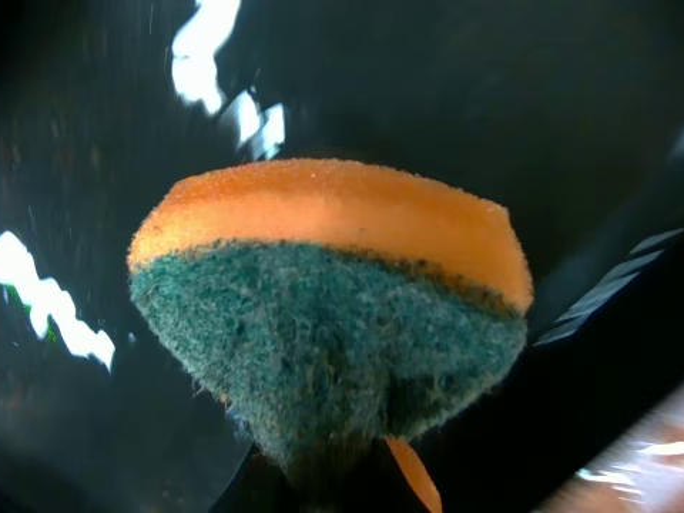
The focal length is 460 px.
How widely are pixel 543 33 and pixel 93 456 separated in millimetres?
188

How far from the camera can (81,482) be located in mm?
152

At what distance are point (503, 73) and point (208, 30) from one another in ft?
0.264

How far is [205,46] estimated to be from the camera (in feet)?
0.404

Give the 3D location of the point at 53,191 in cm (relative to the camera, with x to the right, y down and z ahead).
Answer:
(-8.4, -1.9, 13.0)

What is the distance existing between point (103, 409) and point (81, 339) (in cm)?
2.5

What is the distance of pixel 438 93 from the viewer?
128mm

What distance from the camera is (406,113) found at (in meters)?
0.129

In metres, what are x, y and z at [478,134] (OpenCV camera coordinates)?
(0.038, -0.034, 0.131)

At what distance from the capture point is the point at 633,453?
16.1 centimetres

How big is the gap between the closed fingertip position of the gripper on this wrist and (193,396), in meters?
0.068

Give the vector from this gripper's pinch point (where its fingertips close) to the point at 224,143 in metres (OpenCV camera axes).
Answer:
(-0.028, -0.066, 0.034)

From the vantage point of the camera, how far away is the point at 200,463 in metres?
0.152

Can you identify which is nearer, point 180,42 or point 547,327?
point 180,42

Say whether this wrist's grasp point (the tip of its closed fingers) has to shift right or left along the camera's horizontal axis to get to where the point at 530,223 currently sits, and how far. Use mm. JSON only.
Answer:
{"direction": "right", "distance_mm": 60}

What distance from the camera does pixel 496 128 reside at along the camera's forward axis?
0.429 feet

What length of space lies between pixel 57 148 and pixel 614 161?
0.158m

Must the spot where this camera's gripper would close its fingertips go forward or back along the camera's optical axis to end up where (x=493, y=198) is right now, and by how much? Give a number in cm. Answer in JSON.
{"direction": "forward", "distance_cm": 4.0}

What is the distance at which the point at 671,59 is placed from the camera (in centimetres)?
12.7

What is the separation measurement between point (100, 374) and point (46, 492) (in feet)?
0.167

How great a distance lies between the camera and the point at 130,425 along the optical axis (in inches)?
5.82

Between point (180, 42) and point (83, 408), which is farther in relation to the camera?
point (83, 408)

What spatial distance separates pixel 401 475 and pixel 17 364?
0.135 metres

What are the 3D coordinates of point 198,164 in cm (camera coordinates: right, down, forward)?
(-4.1, -2.6, 13.0)
